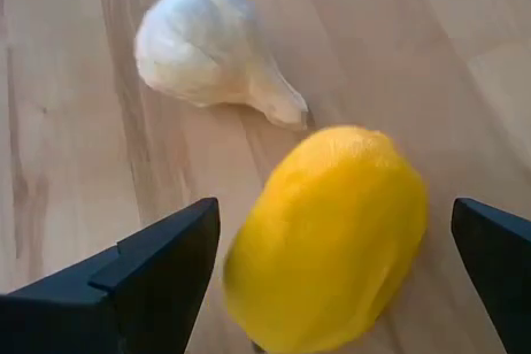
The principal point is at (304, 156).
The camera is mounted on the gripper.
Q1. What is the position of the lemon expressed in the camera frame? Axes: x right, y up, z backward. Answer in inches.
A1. [0.2, -0.9, -3.4]

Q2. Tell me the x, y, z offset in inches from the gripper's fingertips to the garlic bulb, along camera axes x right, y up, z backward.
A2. [-1.7, 2.0, -0.4]

